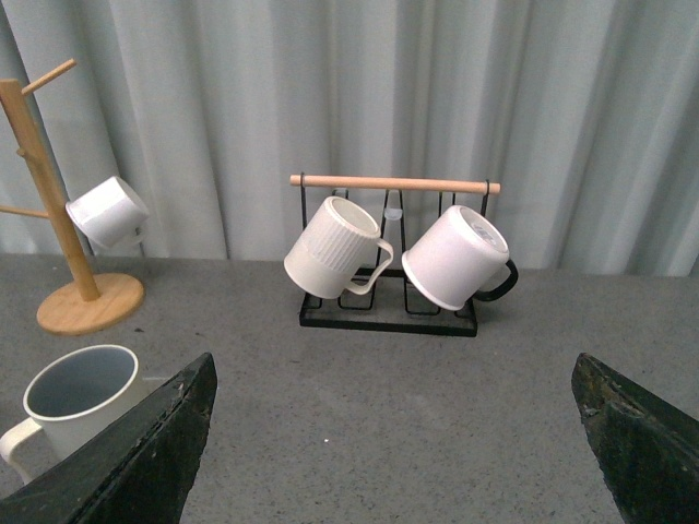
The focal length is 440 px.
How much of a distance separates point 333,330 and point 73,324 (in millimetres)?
328

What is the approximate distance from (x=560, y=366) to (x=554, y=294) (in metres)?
0.158

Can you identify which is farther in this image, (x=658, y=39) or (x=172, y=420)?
(x=658, y=39)

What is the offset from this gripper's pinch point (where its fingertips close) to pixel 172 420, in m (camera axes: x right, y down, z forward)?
(-0.040, 0.005, -0.023)

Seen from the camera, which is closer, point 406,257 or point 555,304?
point 406,257

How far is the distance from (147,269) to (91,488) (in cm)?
67.8

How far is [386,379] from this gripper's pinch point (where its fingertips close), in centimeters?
39.0

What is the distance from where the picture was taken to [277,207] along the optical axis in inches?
25.71

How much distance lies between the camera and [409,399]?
45.1 centimetres

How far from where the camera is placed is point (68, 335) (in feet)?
1.772

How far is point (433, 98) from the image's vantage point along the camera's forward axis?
60.0 centimetres

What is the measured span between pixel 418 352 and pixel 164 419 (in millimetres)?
457

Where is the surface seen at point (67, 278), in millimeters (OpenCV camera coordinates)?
(-429, 18, 653)

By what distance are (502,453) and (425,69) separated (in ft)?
1.549

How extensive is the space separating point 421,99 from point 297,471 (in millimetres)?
485

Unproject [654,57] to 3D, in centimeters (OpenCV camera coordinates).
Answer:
(38.0, -26.3, 53.8)

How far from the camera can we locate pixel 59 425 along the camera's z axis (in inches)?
12.16

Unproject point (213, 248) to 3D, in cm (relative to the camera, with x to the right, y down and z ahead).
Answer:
(-21.8, -3.0, 69.3)

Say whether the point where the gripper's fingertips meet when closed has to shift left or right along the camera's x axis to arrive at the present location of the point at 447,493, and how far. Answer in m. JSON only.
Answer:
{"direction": "right", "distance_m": 0.073}

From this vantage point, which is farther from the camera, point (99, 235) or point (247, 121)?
point (247, 121)

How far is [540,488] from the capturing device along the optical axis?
1.196 ft

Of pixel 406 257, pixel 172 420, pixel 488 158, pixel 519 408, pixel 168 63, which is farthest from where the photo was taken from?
pixel 488 158

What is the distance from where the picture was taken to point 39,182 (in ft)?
1.599

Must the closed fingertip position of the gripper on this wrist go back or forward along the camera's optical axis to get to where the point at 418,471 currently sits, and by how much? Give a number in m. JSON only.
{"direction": "forward", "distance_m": 0.279}

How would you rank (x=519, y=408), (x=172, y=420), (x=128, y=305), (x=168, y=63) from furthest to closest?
(x=128, y=305) > (x=168, y=63) > (x=519, y=408) > (x=172, y=420)

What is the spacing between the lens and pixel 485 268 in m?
0.459

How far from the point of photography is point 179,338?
0.533 metres
